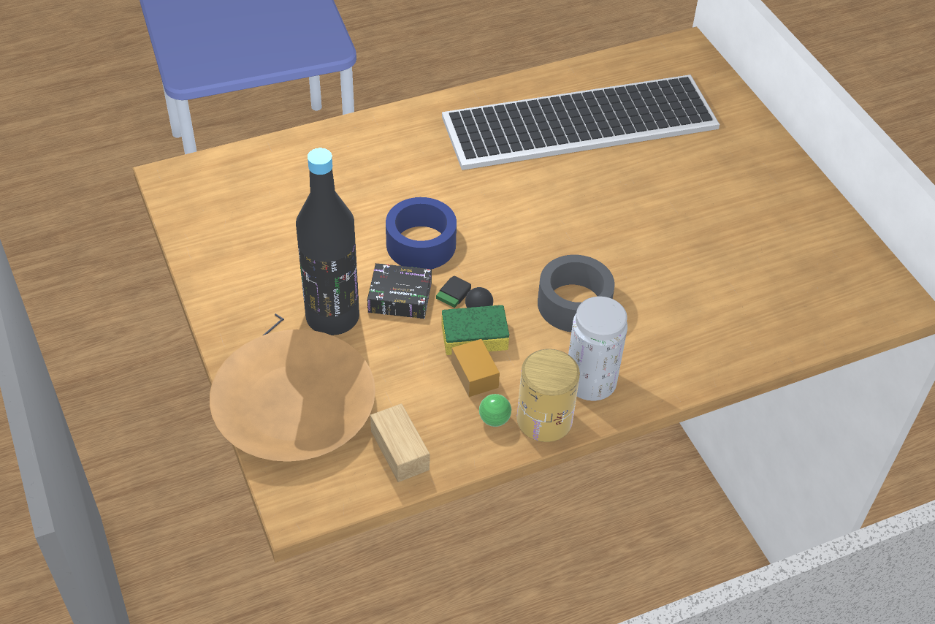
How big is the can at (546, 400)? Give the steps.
Physical span ≈ 12.5 cm
Edge pixels: (542, 441), (553, 349)
Span in pixels = √((553 - 542)² + (441 - 349)²) = 93 px
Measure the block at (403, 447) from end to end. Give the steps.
Physical span ≈ 9.5 cm
Edge pixels: (383, 410), (417, 474)
Span in pixels = √((417 - 383)² + (474 - 410)²) = 72 px
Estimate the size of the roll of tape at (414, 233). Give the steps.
Physical span ≈ 10.1 cm
Edge pixels: (386, 233), (456, 233)
Span in pixels = 456 - 386 = 70 px
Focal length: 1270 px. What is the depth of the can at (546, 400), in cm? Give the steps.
Distance = focal length · physical span / span in pixels = 1270 · 12.5 / 93 = 170.7 cm
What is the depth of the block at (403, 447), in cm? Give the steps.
Distance = focal length · physical span / span in pixels = 1270 · 9.5 / 72 = 167.6 cm
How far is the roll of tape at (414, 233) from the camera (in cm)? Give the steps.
Distance = focal length · physical span / span in pixels = 1270 · 10.1 / 70 = 183.2 cm
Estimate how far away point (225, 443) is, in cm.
274.3
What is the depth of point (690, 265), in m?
1.875
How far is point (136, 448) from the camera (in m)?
2.728
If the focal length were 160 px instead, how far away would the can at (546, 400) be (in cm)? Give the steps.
Distance = focal length · physical span / span in pixels = 160 · 12.5 / 93 = 21.5 cm
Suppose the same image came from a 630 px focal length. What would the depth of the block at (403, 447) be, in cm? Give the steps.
Distance = focal length · physical span / span in pixels = 630 · 9.5 / 72 = 83.1 cm
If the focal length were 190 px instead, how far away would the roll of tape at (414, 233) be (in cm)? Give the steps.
Distance = focal length · physical span / span in pixels = 190 · 10.1 / 70 = 27.4 cm
